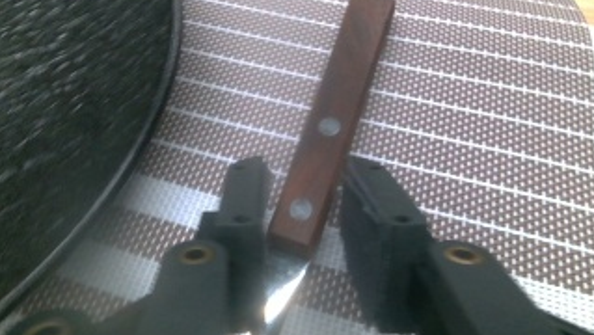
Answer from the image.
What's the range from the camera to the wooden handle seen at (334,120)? Roughly 0.099 meters.
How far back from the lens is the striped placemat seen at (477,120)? Roughly 0.130 meters.
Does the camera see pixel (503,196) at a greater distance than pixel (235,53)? No
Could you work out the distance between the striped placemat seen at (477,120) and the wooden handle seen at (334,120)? ~0.056 meters
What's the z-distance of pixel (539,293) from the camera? The depth is 0.105 meters.
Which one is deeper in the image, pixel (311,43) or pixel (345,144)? Pixel (311,43) is the farther one.
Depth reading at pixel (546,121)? About 0.130 meters from the camera.
